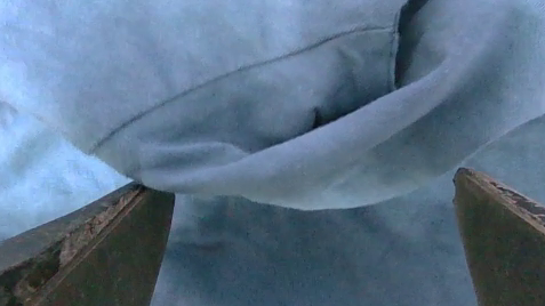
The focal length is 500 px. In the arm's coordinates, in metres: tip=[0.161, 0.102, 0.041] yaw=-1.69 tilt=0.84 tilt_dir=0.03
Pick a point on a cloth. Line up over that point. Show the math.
Cloth: pixel (269, 27)
Going straight down, the gripper lands at: (312, 182)
Offset right in the picture ≈ -0.008 m
Offset up in the picture ≈ 0.044 m
Picture right, in the arm's axes = (cos(yaw), sin(yaw)) = (cos(-1.69), sin(-1.69)) = (-0.119, -0.993)
Picture up, in the arm's axes = (-sin(yaw), cos(yaw)) = (0.993, -0.119)
Move = offset right * picture right + offset up * picture up = -0.008 * (-0.119, -0.993) + 0.044 * (0.993, -0.119) = (0.045, 0.003) m
Goal = tip + move = (0.161, 0.102) + (0.045, 0.003) = (0.206, 0.105) m
Distance to move = sqrt(0.045^2 + 0.003^2) = 0.045 m
Lined up to begin with (within 0.02 m)? 0.045 >= 0.02, so no
